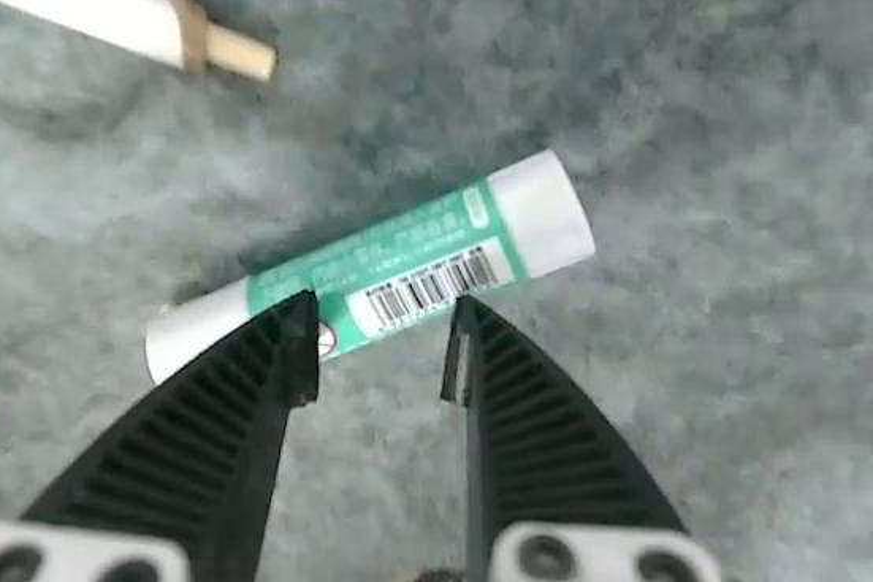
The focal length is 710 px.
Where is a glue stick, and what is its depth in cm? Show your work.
Pixel: (390, 270)
Edge pixels: (345, 239), (385, 335)
Apparent size = √((385 - 345)² + (335 - 239)²) = 104 px
True size ≈ 1.8 cm
Distance = focal length × true size / apparent size = 710 × 1.8 / 104 = 12.3 cm
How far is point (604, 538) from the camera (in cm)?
7.5
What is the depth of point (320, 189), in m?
0.13
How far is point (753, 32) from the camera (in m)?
0.12
